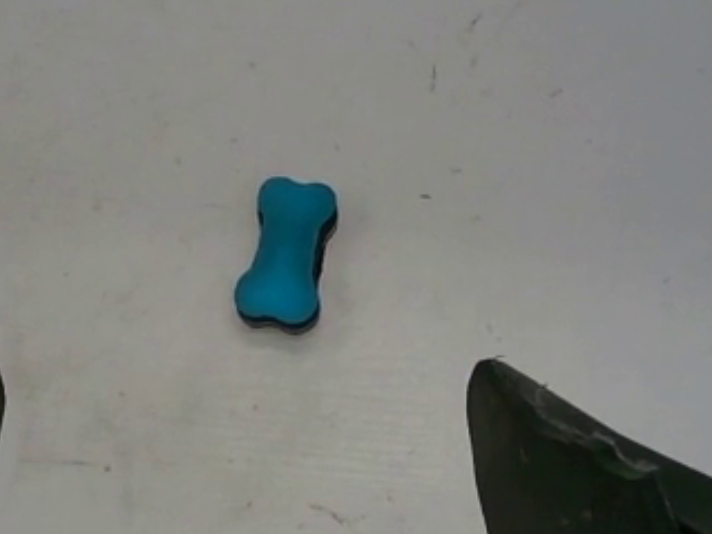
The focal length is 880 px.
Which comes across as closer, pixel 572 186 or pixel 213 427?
pixel 213 427

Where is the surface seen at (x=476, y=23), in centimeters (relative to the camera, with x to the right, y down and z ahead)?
(6.4, -13.2, 48.5)

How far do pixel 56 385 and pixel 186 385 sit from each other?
6.2cm

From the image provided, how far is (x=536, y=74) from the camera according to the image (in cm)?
47.4

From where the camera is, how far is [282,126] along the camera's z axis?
0.458 m

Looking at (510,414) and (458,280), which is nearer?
(510,414)

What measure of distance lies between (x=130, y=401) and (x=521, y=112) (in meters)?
0.246

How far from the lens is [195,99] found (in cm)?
46.2

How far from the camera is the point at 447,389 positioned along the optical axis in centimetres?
41.0

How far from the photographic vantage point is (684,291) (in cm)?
43.2

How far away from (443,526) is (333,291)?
11.9cm

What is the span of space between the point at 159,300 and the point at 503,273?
0.549 feet

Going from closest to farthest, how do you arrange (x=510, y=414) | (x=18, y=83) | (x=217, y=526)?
1. (x=510, y=414)
2. (x=217, y=526)
3. (x=18, y=83)

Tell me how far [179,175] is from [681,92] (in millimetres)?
264

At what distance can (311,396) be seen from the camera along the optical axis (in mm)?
406

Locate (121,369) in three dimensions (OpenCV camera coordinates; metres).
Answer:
(-0.112, 0.049, 0.407)

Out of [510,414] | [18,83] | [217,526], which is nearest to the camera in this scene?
[510,414]

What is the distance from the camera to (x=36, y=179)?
1.450 ft

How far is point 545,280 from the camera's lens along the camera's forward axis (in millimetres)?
431

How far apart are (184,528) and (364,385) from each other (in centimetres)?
10.4

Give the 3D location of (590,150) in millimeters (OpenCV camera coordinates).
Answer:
(118, -59, 458)

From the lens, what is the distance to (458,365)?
414 mm
